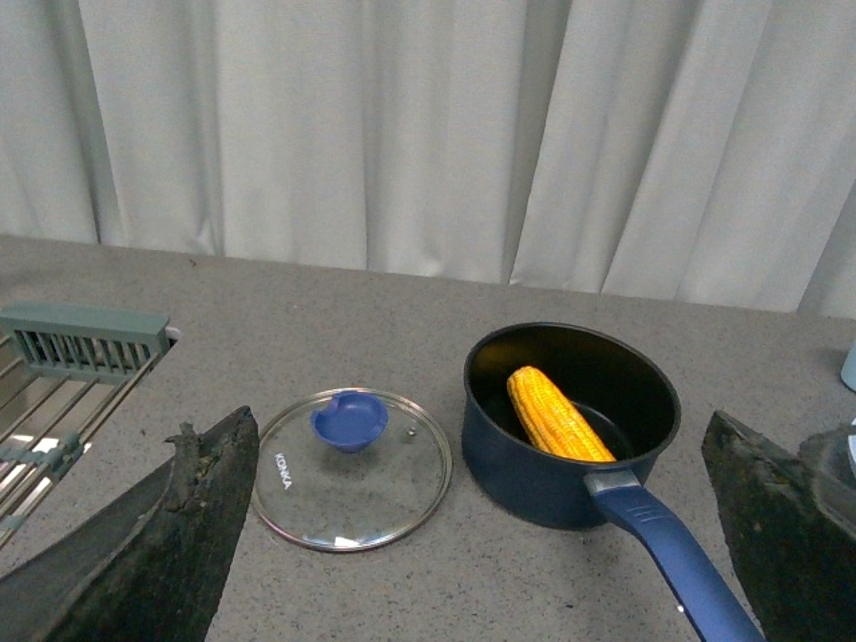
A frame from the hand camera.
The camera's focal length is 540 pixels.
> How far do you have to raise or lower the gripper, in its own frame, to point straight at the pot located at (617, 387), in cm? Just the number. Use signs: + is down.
21.9
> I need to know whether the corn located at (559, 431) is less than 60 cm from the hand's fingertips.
yep
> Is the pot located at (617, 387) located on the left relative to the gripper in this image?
nope
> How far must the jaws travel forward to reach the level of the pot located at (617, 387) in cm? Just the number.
31.3
